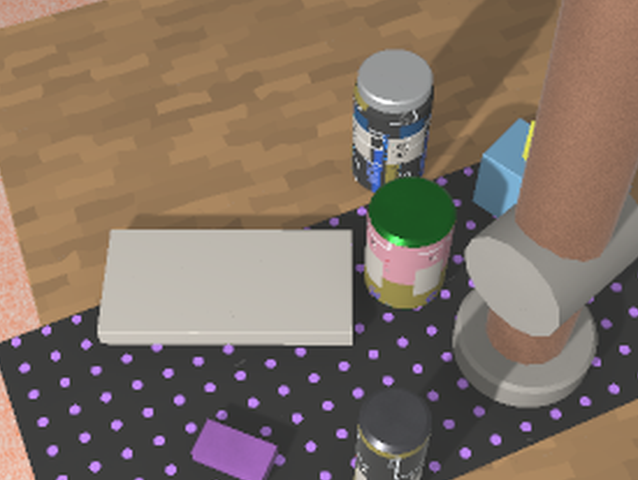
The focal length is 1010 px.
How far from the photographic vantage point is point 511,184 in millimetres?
939

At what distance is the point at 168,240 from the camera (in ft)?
3.12

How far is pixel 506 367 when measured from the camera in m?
0.86

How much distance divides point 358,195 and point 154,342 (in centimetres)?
25.2

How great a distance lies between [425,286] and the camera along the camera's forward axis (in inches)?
35.47

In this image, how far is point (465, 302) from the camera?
89.7 cm

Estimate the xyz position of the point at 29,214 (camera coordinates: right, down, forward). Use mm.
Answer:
(-288, -25, 996)

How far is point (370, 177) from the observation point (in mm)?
985

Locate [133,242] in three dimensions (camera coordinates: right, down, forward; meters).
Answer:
(-0.175, 0.002, 0.949)

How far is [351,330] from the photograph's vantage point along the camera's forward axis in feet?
2.94

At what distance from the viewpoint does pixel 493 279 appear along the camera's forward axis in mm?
773

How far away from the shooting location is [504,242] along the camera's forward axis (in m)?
0.73

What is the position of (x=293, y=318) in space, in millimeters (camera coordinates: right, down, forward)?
(-23, 71, 901)
